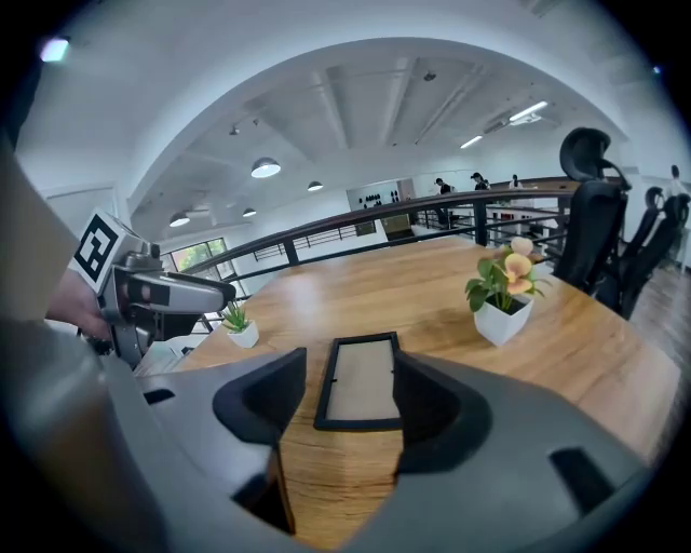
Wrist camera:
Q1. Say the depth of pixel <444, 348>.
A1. 0.216 m

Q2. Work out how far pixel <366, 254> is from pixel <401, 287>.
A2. 0.416 m

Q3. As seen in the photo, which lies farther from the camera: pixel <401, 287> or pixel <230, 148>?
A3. pixel <230, 148>

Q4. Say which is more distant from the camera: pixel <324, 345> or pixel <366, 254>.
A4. pixel <366, 254>

